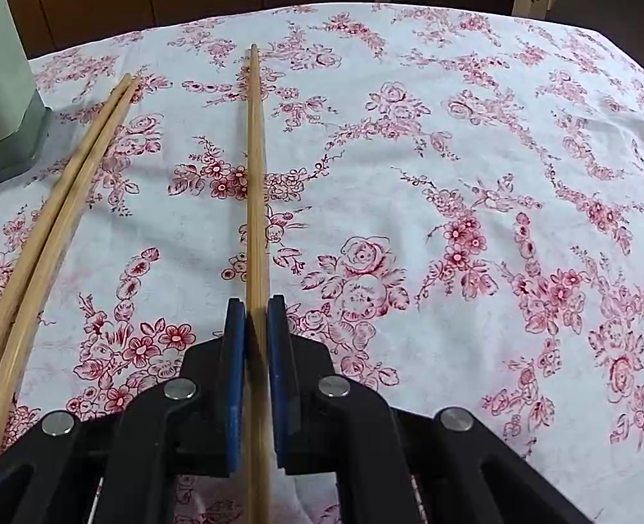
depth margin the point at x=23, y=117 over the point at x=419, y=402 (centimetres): 3.4
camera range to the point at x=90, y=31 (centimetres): 100.8
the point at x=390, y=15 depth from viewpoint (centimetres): 28.3
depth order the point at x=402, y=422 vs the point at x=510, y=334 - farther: point at x=510, y=334
